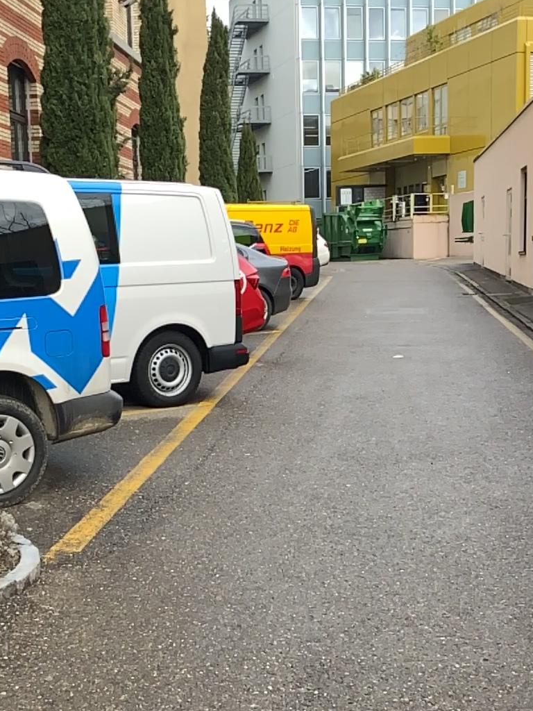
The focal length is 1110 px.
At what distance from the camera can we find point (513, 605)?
14.3 feet

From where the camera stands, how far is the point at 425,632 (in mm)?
4112

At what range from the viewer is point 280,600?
445cm

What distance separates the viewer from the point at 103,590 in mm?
4568

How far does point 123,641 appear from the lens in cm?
403

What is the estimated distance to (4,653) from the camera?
3906 mm

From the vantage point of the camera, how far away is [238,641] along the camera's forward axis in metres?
4.03

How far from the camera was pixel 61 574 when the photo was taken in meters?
4.75
